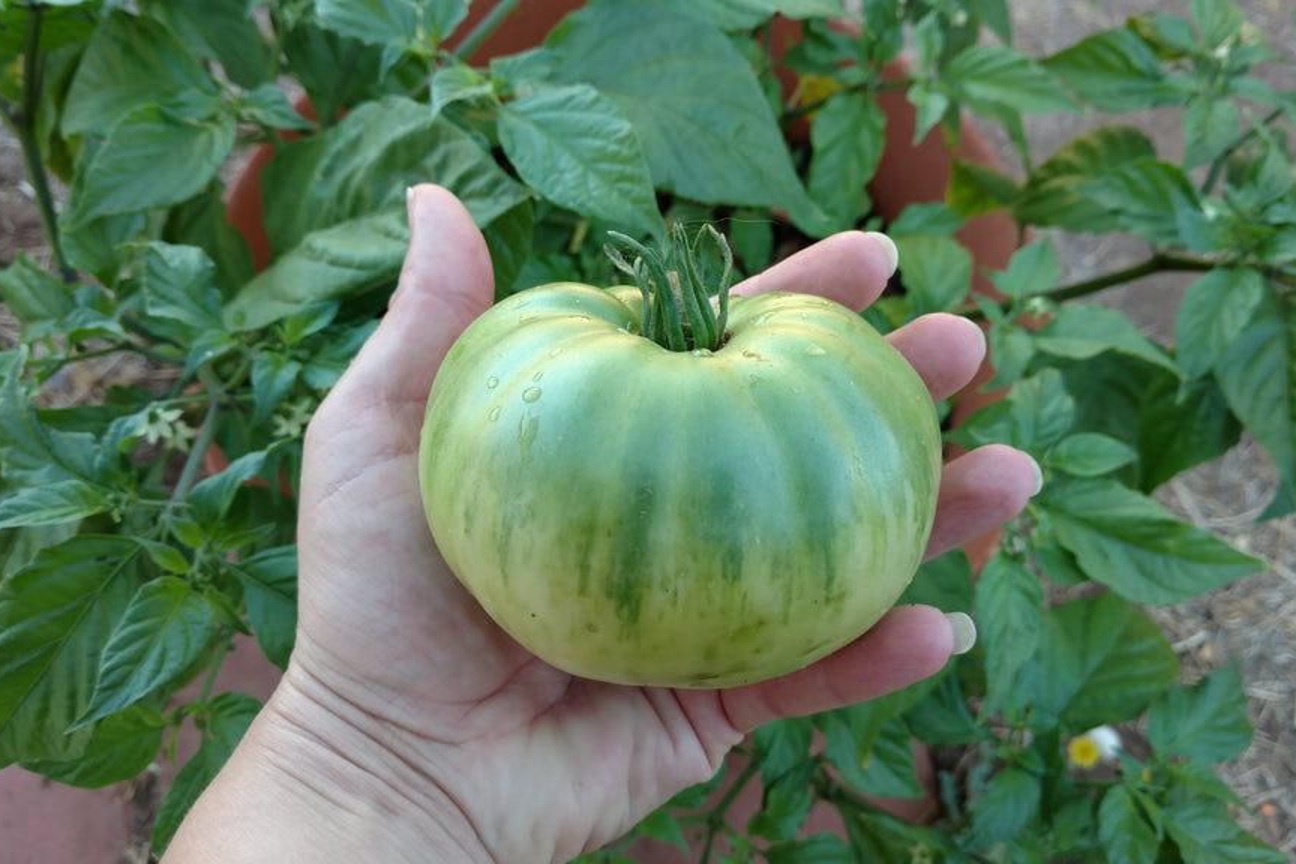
(1) open gripper how much for the green tomato near (678,483)?
Solution: 10.3cm
(2) Depth estimate for the green leaf near (36,657), please.
Solution: 34.8cm
(3) Say the depth of the green tomato near (678,483).
Solution: 27.2cm
